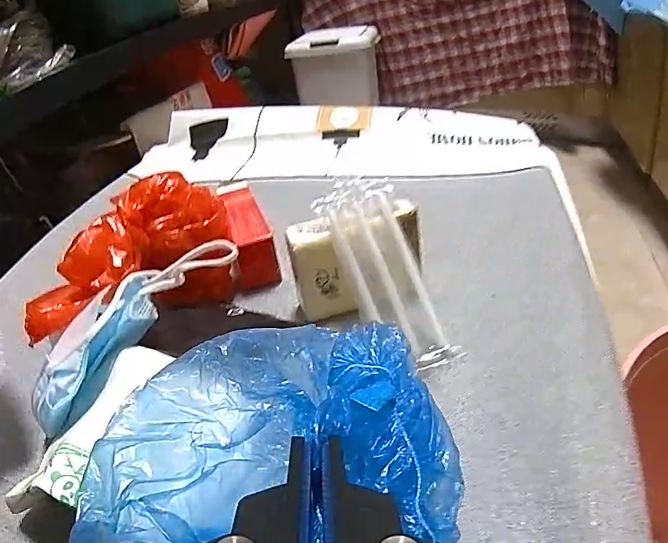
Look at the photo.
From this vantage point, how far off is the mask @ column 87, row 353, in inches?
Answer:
7.7 inches
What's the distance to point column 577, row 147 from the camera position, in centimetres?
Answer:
123.7 centimetres
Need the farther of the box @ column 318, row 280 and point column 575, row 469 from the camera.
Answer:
the box @ column 318, row 280
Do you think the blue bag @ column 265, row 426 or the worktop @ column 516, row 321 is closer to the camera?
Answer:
the blue bag
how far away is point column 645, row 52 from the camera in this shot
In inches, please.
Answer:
31.8 inches
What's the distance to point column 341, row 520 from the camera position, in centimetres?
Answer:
8.3 centimetres
